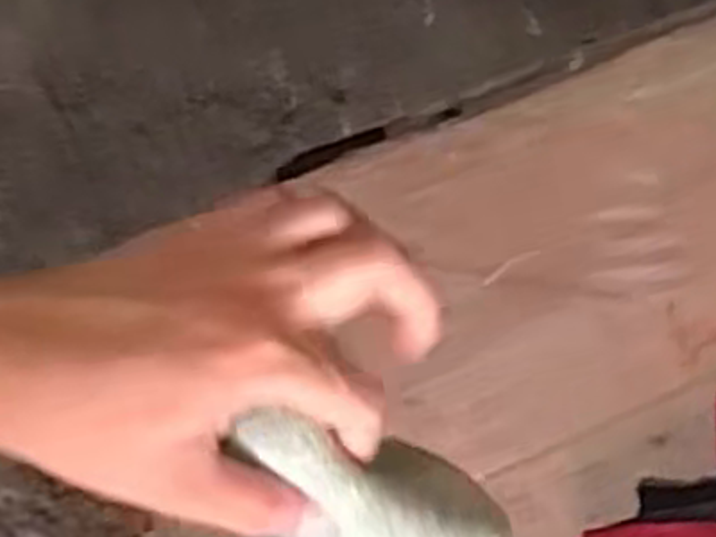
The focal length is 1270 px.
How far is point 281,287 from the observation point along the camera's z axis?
16.16 inches

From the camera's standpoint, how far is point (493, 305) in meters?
0.72

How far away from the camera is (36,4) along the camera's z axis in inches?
67.89

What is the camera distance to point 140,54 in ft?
5.61

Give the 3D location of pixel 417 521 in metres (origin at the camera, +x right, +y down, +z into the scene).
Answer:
(0.022, 0.088, 0.444)

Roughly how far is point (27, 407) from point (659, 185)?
44.7 centimetres

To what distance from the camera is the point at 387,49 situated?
5.604 ft

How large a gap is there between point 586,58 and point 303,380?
1.514ft

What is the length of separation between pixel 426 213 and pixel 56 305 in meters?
0.36

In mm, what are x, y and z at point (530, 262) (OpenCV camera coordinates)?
(100, -4, 726)

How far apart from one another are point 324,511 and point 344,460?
0.02 metres

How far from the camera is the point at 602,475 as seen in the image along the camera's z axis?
67.9 cm

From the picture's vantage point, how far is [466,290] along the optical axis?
2.362 ft

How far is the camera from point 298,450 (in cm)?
42.7

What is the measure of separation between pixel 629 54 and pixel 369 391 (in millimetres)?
427

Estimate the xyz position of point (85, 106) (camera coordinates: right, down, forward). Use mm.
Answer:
(-348, -210, 1701)

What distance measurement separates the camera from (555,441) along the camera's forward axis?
689 millimetres
